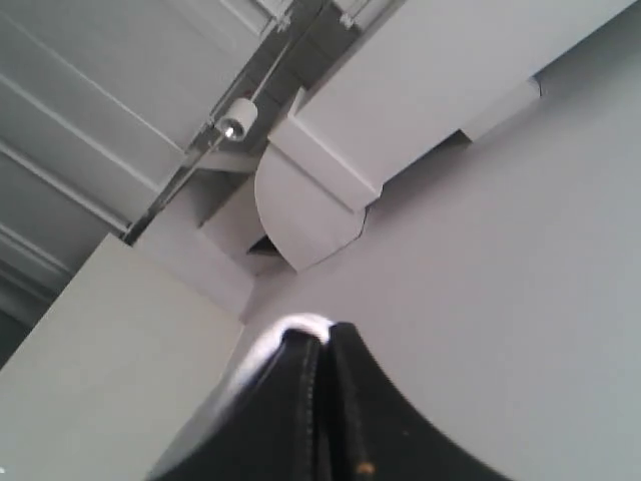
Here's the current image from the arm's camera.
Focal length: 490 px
<question>What distance separates point x=269, y=420 from the camera in mm? Return JSON.</question>
<answer>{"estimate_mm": 75}</answer>
<question>Let me check the distance from point x=311, y=339 to point x=304, y=385. Answer in mm. Return JSON.</question>
<answer>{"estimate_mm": 18}</answer>
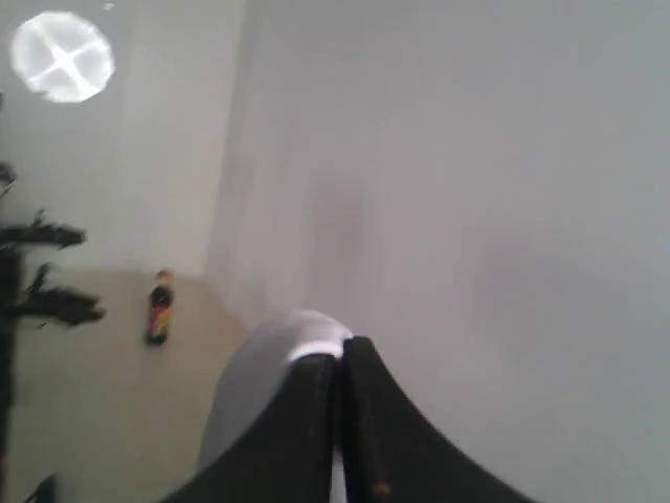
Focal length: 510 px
<question>What distance separates point x=570, y=51 from the camera in mm? Return JSON.</question>
<answer>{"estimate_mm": 747}</answer>
<question>Let me check the distance from point x=356, y=325 to point x=570, y=51. Answer in mm. Return JSON.</question>
<answer>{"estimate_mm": 735}</answer>
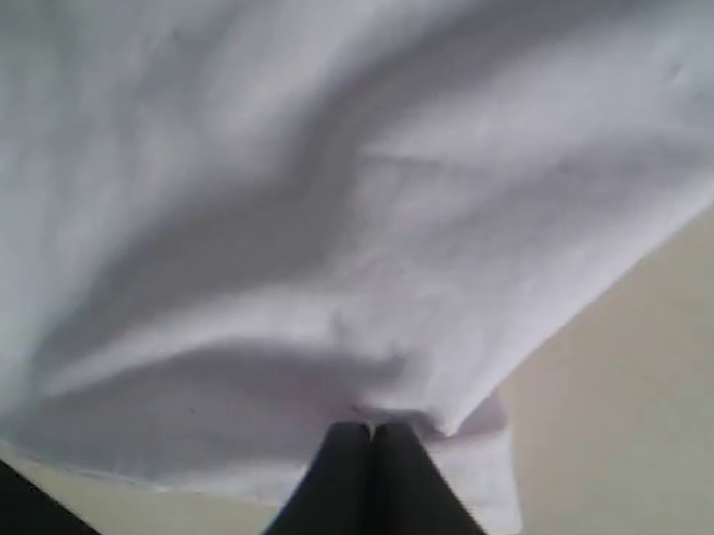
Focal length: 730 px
<question>What distance separates point x=320, y=107 from the camera in mm? Return JSON.</question>
<answer>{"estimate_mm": 186}</answer>
<question>Let me check the distance from point x=339, y=353 to point x=498, y=228. Answer in mm. Return JSON.</question>
<answer>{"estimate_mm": 55}</answer>
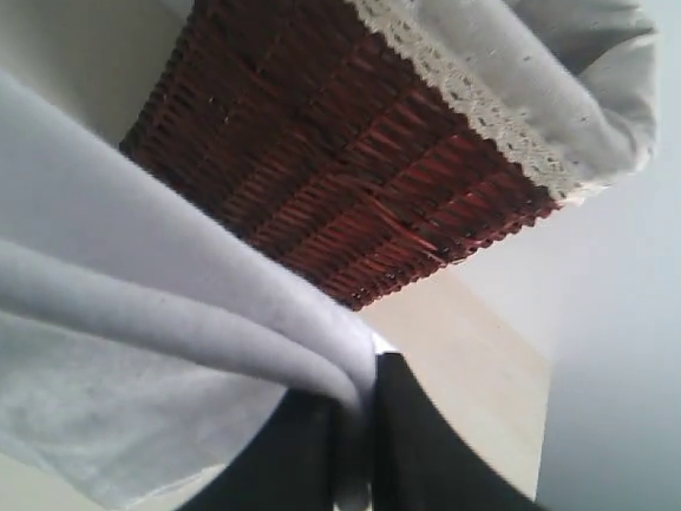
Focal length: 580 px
<question>What distance separates point x=70, y=162 from the camera in mm? Return JSON.</question>
<answer>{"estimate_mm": 106}</answer>
<question>Let me check the distance from point x=517, y=223 to point x=675, y=119. Answer in mm. Return JSON.</question>
<answer>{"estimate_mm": 265}</answer>
